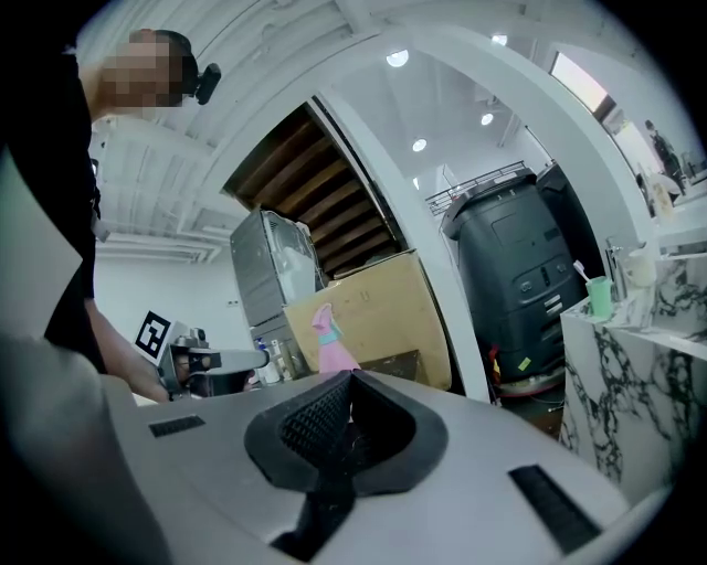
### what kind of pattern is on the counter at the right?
black and white marble veining

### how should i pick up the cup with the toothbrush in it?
grip it gently around the sides and keep it upright so the toothbrush doesn't fall out.

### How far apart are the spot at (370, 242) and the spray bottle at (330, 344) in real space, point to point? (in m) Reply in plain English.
About 2.18 m apart.

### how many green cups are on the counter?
there's one green cup on the counter.

